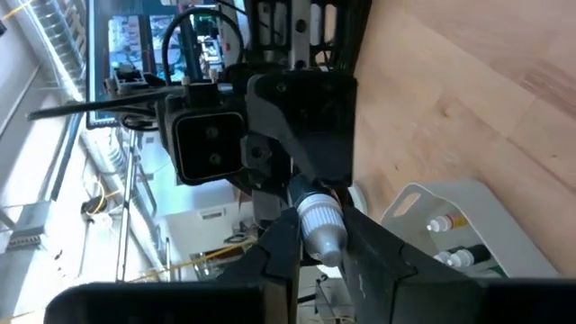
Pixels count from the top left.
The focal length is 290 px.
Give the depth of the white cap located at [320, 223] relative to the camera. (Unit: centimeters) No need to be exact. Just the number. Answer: 9
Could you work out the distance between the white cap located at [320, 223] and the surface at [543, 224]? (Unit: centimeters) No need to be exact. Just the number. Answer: 29
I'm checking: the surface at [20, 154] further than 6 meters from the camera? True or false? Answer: False.
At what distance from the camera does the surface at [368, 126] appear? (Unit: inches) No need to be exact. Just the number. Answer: 22
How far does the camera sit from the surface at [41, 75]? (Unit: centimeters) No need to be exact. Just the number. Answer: 312
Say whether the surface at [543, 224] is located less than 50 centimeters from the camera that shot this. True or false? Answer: True.
